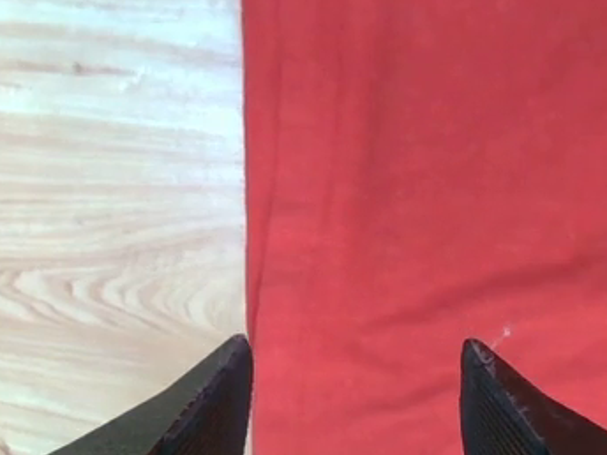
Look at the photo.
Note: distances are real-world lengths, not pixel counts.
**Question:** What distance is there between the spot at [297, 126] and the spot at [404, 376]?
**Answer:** 0.100 meters

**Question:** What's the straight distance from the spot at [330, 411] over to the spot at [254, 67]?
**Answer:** 0.131 meters

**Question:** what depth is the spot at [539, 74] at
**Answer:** 0.209 meters

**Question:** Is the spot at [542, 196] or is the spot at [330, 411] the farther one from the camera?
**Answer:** the spot at [330, 411]

